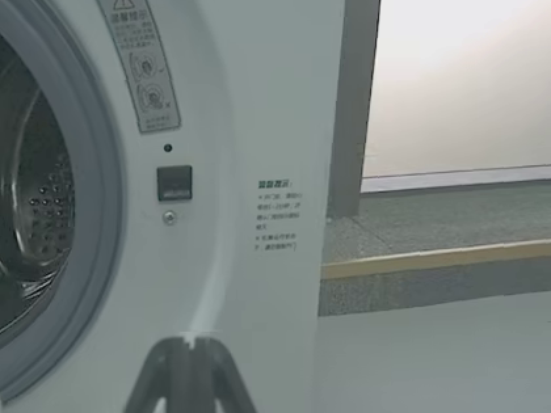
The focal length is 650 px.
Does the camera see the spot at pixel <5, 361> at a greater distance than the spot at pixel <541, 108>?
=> nope
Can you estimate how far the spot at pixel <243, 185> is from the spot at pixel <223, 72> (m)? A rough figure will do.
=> 0.07 m
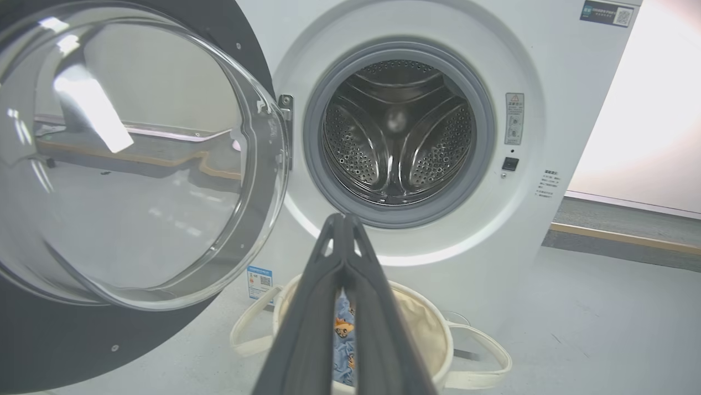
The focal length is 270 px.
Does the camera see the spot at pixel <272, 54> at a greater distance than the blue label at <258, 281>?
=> nope
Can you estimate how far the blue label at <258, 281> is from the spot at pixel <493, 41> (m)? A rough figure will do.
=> 0.70 m
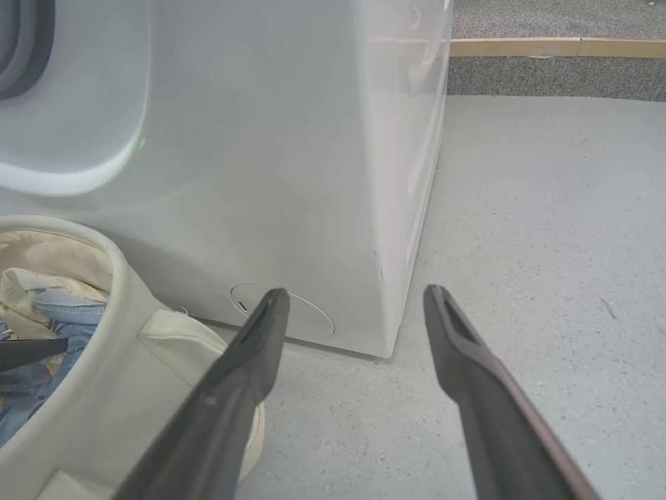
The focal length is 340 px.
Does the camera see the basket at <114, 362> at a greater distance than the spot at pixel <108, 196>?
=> nope
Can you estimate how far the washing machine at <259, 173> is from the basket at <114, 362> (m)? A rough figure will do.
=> 0.16 m
